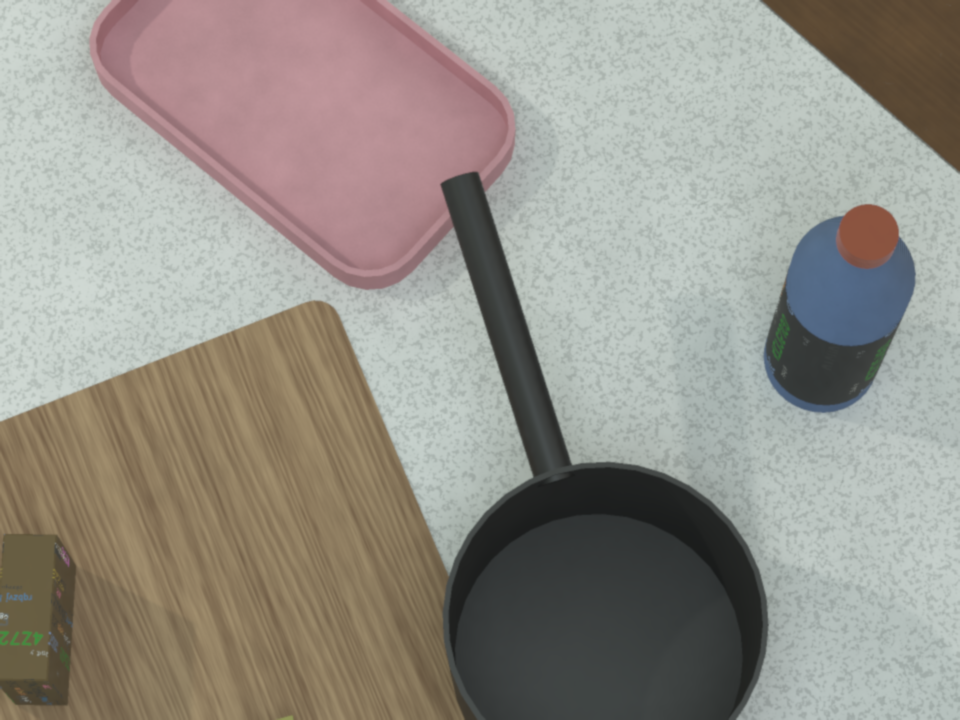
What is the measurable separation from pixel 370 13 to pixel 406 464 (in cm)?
27.9

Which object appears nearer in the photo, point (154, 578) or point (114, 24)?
point (154, 578)

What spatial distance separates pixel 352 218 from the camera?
62.75 inches

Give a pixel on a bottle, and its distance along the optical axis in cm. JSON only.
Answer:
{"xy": [839, 309], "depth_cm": 141.1}

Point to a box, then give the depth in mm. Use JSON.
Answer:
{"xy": [36, 619], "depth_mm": 1450}

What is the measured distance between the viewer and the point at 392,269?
156.3 cm

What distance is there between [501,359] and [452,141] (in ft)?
0.644

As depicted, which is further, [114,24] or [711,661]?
[114,24]

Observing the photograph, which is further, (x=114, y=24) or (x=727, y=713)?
(x=114, y=24)

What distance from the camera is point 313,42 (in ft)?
5.340

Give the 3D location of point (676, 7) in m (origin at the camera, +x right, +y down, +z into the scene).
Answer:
(0.117, -0.211, 1.637)

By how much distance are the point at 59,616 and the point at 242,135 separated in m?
0.314

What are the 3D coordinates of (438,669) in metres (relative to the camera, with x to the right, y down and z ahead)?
(-0.023, 0.171, 1.516)

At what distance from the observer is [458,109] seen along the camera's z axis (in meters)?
1.614

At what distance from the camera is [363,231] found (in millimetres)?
1591

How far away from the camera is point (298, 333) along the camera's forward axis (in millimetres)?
1575

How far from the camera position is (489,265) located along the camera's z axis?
4.803ft

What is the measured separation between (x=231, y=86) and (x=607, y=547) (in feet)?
1.166

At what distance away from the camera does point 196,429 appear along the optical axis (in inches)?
61.32
